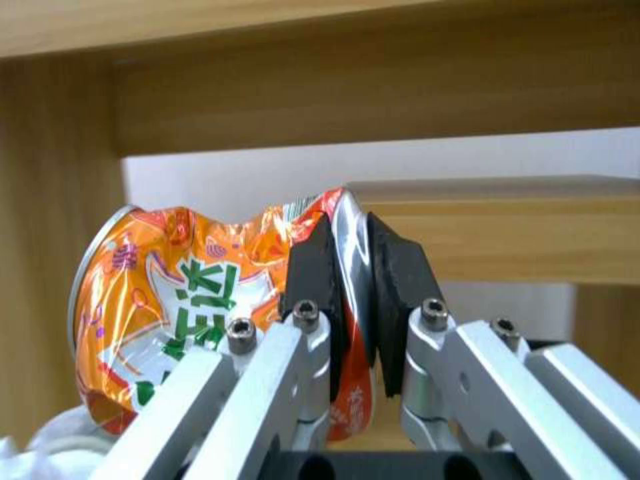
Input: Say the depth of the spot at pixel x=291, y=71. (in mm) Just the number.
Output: 731
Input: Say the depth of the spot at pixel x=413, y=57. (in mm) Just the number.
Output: 686
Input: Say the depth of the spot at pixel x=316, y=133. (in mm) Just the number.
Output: 752
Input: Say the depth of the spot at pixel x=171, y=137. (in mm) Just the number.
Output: 817
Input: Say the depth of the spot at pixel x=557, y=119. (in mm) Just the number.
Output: 676
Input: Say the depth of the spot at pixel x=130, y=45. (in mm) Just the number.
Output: 480
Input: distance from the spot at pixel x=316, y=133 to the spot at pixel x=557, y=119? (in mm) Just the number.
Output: 509
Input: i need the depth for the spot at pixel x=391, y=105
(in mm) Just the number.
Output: 714
